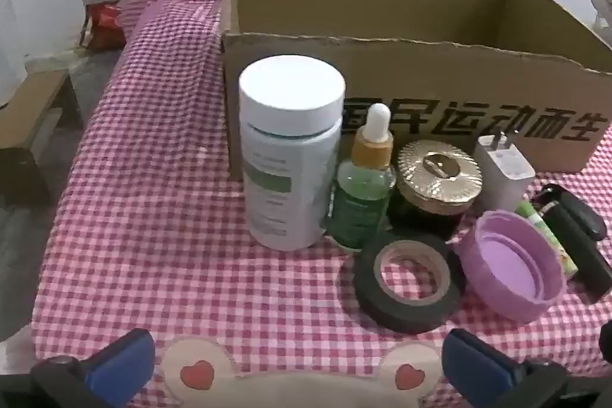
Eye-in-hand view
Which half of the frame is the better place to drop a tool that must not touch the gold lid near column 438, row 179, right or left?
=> left
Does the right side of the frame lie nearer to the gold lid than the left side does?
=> yes
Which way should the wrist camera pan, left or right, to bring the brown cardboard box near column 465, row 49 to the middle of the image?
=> right
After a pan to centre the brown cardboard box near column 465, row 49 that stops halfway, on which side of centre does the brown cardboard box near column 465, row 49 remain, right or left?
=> right
